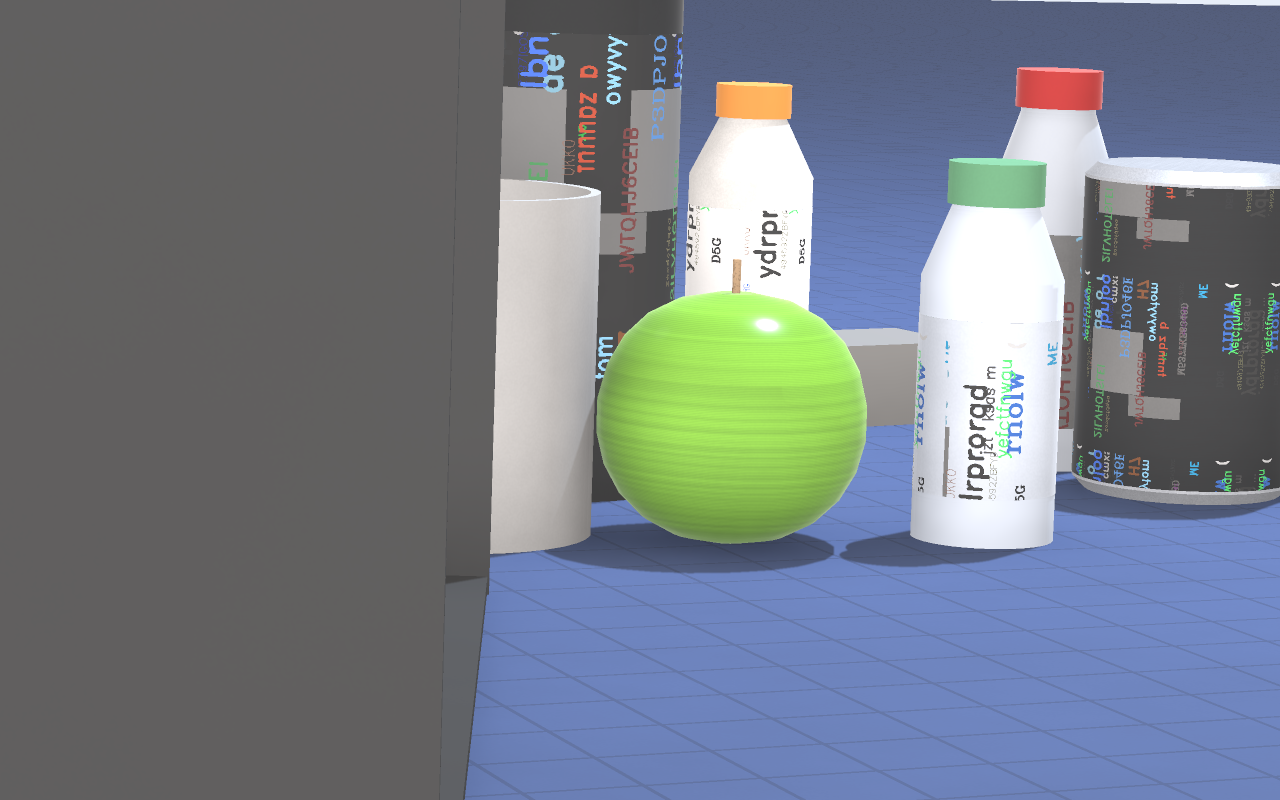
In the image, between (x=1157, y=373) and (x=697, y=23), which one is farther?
(x=697, y=23)

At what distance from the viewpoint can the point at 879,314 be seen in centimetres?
188.2

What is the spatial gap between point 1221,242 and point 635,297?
19.4 cm

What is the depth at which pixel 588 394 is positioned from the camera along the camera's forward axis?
4.023 ft

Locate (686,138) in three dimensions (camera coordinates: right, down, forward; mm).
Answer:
(35, -196, 3036)

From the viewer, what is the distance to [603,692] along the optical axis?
100.8cm

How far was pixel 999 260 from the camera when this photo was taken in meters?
1.231

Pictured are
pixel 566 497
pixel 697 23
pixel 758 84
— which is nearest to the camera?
pixel 566 497

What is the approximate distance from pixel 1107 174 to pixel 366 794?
74.3cm

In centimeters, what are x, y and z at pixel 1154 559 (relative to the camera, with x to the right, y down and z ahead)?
(15.6, 4.8, 123.1)

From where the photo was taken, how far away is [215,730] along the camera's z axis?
0.638 m

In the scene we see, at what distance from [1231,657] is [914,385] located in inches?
17.36

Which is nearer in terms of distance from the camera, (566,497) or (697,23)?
(566,497)

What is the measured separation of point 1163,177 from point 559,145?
0.660 ft

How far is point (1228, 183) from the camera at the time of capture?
1.324 m

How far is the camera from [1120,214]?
4.386 ft

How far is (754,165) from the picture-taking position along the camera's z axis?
159.1 centimetres

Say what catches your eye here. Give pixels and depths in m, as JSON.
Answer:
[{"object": "bottle", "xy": [989, 364], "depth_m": 1.233}]
